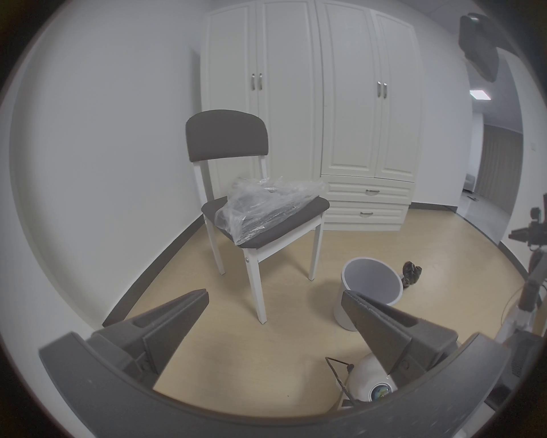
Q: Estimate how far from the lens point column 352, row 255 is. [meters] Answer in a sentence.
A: From where the picture was taken, point column 352, row 255 is about 0.876m away.
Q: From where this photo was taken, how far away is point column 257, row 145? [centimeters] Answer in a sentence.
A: Along the camera's viewing axis, point column 257, row 145 is 65.7cm out.
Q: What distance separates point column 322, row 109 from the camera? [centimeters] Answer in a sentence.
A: Point column 322, row 109 lies at roughly 74.2cm from the camera.
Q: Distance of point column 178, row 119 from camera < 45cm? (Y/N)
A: N
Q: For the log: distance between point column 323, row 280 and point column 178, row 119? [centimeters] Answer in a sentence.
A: In the real scene, point column 323, row 280 and point column 178, row 119 are separated by 140.5cm, point to point.
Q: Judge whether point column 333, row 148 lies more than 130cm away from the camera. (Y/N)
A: N
